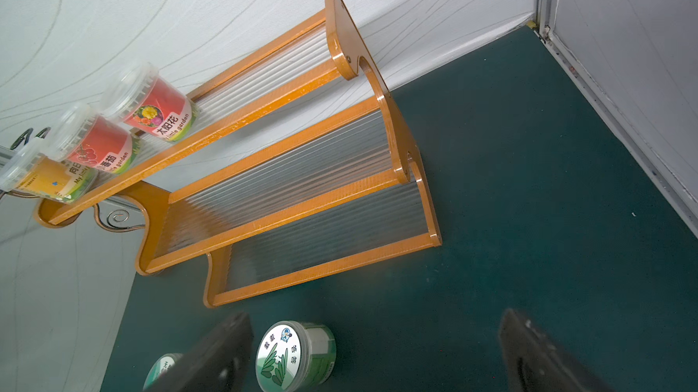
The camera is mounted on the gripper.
fingertip plane to the leaf-print jar at pixel (296, 354) (cm): 15.9
fingertip-to-leaf-print jar at pixel (296, 354) lateral offset (cm; use signs: + is right): -10.6
